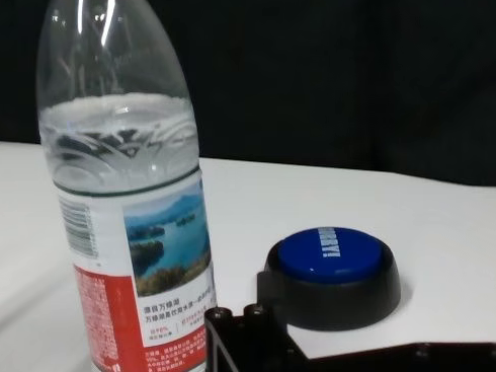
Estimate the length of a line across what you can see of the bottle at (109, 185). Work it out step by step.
True size ≈ 5.7 cm
Edges: (57, 192), (200, 174)
Size in the image = √((200 − 57)² + (192 − 174)²) = 144 px
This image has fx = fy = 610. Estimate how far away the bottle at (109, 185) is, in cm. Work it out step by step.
Depth = focal length × true size / size in the image = 610 × 5.7 / 144 = 24.1 cm
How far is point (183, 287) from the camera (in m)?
0.260
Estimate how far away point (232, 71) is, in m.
0.623
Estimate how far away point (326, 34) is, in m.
0.581
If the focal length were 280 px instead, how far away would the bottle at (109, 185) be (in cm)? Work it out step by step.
Depth = focal length × true size / size in the image = 280 × 5.7 / 144 = 11.1 cm
